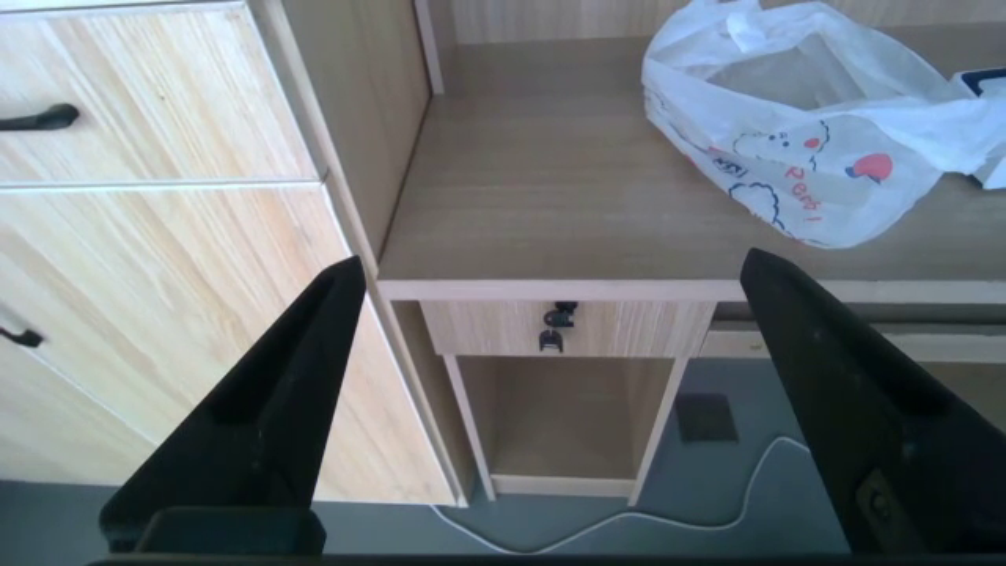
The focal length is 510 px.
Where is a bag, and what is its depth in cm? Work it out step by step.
Position in the image: (818, 117)
Edges: (647, 53), (941, 176)
Size in pixels = √((941 − 647)² + (176 − 53)²) = 319 px
Physical size ≈ 25.8 cm
Distance from the camera = focal length × physical size ÷ size in pixels = 510 × 25.8 ÷ 319 = 41.2 cm
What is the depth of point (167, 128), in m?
0.352
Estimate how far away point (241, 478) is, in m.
0.076
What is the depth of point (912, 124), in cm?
36.9
